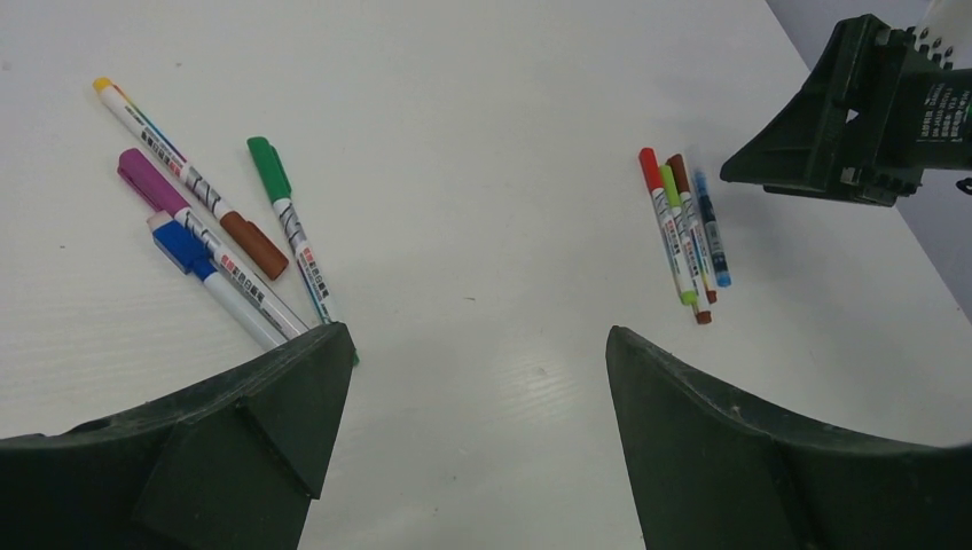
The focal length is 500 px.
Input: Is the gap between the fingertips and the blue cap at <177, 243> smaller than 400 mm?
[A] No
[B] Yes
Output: [B]
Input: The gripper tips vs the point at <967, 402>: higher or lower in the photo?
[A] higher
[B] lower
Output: [A]
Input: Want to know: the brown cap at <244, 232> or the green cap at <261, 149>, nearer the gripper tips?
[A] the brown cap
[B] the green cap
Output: [A]
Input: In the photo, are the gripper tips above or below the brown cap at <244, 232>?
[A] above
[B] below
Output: [B]
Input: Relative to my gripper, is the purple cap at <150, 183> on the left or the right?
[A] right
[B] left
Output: [B]
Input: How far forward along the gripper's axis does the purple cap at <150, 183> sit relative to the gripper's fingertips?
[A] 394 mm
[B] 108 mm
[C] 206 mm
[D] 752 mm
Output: [B]
